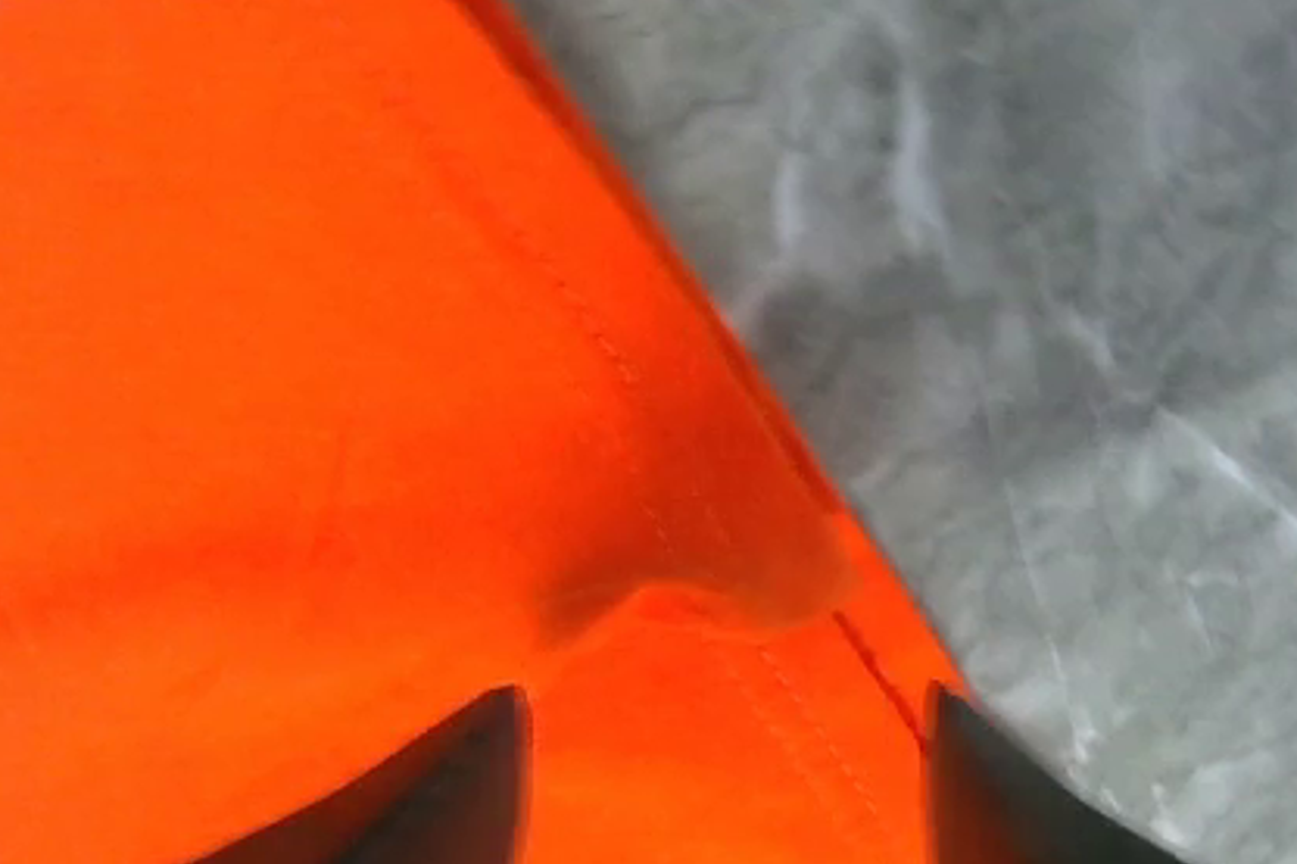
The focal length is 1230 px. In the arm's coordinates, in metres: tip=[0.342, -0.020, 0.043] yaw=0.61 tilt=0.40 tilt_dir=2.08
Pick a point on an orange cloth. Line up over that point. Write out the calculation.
Orange cloth: at (235, 388)
Spot straight below the gripper: (720, 599)
Error right in the image ≈ -0.063 m
Error up in the image ≈ 0.033 m
Image right, in the arm's axes = (cos(yaw), sin(yaw)) = (cos(0.61), sin(0.61)) = (0.820, 0.573)
Image up, in the arm's axes = (-sin(yaw), cos(yaw)) = (-0.573, 0.820)
Move = error right × image right + error up × image up = -0.063 × (0.820, 0.573) + 0.033 × (-0.573, 0.820) = (-0.071, -0.009) m
New position = tip + move = (0.342, -0.020) + (-0.071, -0.009) = (0.271, -0.029) m
Length of the move = √((-0.071)² + (-0.009)²) = 0.072 m
Lined up before the move (within 0.02 m)? 0.072 ≥ 0.02, so no
